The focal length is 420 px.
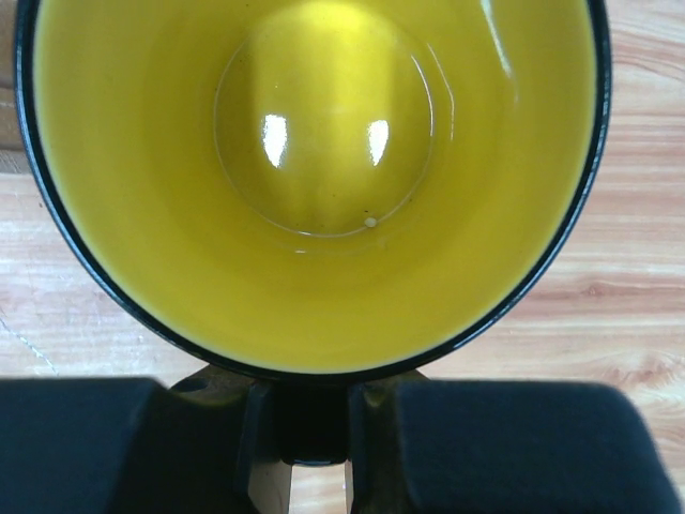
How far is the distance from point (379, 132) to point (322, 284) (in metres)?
0.064

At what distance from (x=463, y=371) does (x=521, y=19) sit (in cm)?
18.6

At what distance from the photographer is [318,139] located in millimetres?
149

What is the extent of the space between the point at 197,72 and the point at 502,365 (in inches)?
8.39

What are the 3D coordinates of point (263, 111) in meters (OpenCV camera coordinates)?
(-0.027, -0.050, 0.146)

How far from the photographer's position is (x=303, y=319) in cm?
9.9

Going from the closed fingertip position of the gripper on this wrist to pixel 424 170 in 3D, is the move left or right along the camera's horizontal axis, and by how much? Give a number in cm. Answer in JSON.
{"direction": "right", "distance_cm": 3.7}

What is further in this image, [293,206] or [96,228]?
[293,206]

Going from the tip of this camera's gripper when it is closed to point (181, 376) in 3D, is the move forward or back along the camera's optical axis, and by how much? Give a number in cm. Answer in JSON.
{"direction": "forward", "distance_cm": 6.1}

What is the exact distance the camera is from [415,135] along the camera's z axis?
149mm

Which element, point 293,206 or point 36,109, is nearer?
point 36,109

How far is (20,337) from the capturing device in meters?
0.195

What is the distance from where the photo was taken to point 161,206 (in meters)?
0.103

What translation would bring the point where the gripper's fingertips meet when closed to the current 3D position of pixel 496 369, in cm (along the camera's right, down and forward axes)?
(9.6, 4.7, 8.9)

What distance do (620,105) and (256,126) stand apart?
198 mm

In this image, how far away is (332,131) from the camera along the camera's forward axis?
14.8 centimetres

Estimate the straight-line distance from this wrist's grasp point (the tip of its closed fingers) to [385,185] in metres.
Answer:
0.050

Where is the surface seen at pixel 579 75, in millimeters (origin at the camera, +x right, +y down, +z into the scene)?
(48, -35, 82)

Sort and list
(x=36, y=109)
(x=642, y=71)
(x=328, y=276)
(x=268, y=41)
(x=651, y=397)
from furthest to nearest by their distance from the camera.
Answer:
1. (x=651, y=397)
2. (x=642, y=71)
3. (x=268, y=41)
4. (x=328, y=276)
5. (x=36, y=109)

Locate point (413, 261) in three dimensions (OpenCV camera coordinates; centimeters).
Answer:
(2.0, 0.2, 11.4)

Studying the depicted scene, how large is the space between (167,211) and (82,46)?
0.039m

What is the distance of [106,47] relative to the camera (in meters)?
0.088

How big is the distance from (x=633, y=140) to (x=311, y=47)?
190 millimetres

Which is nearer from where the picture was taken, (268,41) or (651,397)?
(268,41)

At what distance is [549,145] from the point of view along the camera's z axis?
0.296 ft

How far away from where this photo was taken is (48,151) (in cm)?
7.3

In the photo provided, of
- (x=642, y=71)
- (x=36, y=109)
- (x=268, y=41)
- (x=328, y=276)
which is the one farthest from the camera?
(x=642, y=71)
